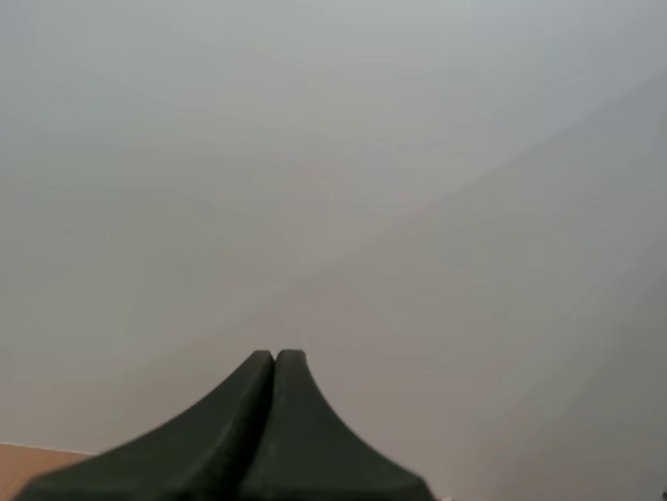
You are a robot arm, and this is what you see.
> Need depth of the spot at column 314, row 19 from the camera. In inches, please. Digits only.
14.6
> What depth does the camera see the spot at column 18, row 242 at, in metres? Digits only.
0.467
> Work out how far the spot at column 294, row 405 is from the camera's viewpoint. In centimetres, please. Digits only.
8.2
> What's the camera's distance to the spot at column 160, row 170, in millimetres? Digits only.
428
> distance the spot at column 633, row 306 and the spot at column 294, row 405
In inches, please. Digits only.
19.5
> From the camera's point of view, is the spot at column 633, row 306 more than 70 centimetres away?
no
